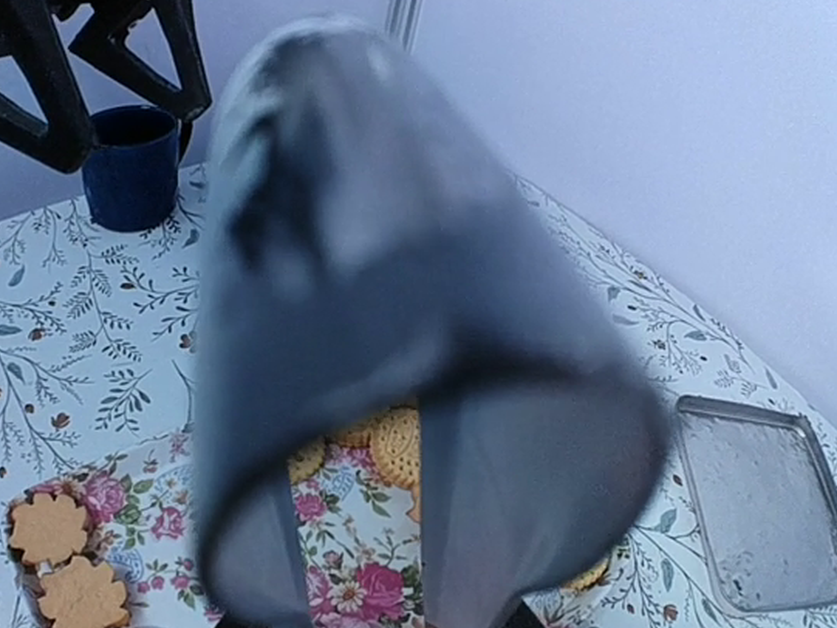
### Am I, at my fingertips, closer than 10 inches to the tray seen at x=780, y=543? Answer yes or no.
no

### What translation of the gripper, in its own frame, lands the fingertips on the dark blue cup seen at x=147, y=198?
Estimate: 7.2 inches left, 0.2 inches up and 13.7 inches forward.

